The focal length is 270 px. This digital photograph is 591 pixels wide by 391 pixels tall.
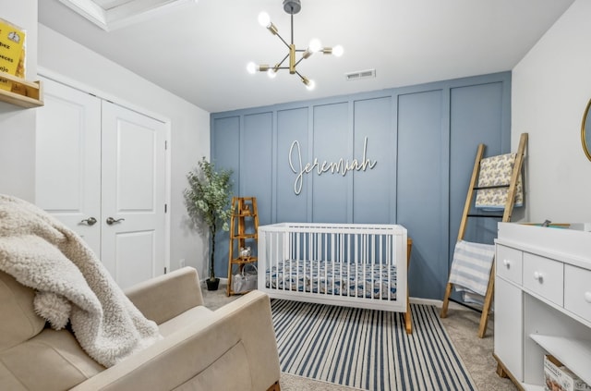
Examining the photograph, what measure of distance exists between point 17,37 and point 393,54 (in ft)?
7.74

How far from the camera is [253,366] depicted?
1.03 meters

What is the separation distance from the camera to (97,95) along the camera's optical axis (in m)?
2.35

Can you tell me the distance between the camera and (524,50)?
2.22 meters

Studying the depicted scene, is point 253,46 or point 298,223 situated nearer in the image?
point 253,46

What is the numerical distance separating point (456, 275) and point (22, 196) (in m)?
2.95

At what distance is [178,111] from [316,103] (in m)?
1.67

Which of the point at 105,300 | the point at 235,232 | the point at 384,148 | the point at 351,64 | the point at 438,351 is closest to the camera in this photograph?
the point at 105,300

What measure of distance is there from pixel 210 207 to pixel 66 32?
2.02 metres

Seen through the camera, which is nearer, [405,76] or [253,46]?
[253,46]

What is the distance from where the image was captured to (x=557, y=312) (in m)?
1.37

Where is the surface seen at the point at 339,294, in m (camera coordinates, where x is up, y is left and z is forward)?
(-0.87, -0.39, 2.39)

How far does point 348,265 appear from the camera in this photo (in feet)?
8.89

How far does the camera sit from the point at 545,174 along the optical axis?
2061 mm

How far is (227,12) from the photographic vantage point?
5.94ft

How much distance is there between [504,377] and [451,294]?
4.03 feet

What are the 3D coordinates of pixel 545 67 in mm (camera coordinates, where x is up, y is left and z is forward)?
(951, -1864, 2025)

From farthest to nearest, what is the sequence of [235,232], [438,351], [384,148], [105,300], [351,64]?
[235,232] → [384,148] → [351,64] → [438,351] → [105,300]

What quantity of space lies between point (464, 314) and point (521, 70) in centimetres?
226

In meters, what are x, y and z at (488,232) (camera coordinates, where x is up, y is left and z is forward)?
(-0.36, -1.88, 2.65)

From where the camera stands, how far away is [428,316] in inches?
99.3

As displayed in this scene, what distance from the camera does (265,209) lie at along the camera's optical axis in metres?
3.55

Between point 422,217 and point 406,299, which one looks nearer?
point 406,299
